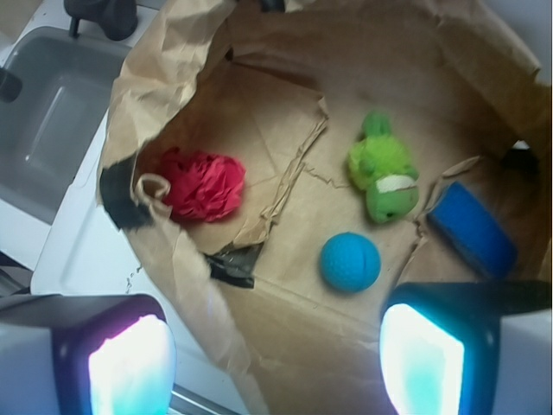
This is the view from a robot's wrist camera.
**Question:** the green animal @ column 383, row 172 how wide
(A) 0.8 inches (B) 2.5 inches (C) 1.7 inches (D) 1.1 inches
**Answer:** (C) 1.7 inches

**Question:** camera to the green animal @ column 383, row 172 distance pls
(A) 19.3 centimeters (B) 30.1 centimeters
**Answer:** (A) 19.3 centimeters

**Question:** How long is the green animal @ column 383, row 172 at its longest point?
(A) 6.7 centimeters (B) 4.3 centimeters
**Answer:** (A) 6.7 centimeters

